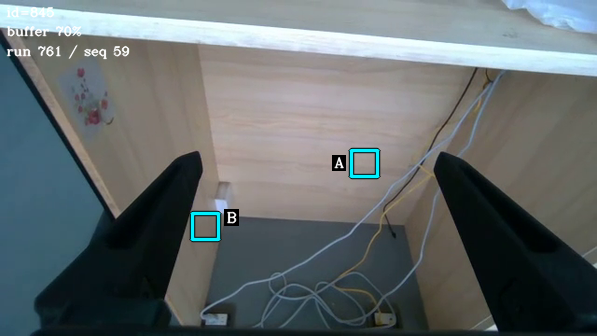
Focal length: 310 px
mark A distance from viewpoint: 43.9 inches.
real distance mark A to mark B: 23.1 inches.
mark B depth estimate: 40.5 inches.
